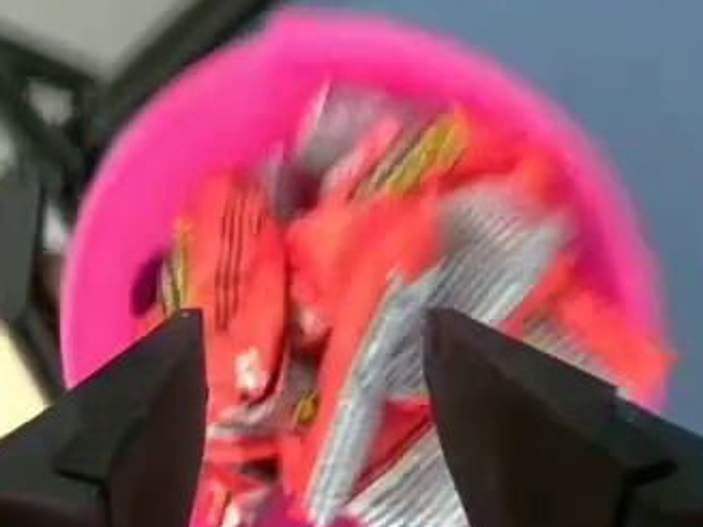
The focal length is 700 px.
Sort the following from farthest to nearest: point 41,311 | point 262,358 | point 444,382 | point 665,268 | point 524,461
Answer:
point 41,311 → point 665,268 → point 262,358 → point 444,382 → point 524,461

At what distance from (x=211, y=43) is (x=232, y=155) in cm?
11.0

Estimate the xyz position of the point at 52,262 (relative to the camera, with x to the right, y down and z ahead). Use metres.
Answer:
(-0.134, 0.000, 0.295)

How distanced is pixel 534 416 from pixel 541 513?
0.033 ft

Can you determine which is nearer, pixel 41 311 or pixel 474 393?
pixel 474 393

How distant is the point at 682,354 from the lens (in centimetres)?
25.7

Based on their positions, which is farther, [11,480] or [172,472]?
[172,472]

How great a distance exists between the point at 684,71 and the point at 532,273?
0.466 feet

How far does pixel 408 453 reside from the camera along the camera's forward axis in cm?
16.9

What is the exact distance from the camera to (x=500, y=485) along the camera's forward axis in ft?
0.28

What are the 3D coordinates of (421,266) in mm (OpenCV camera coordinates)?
(15, 1, 160)

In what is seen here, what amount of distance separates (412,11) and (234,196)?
0.14 metres

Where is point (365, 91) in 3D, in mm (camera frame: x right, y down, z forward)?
(3, -45, 180)

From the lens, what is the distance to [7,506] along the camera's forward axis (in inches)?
1.57

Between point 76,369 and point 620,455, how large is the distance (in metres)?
0.16

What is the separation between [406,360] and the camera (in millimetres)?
166

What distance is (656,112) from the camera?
256mm

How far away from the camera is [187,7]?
0.917 ft

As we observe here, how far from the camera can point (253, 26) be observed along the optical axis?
0.932ft

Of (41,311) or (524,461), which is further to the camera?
(41,311)

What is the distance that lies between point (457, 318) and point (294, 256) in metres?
0.08

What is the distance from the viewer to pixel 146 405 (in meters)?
0.07

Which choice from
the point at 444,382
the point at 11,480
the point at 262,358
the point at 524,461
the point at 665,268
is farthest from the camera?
the point at 665,268
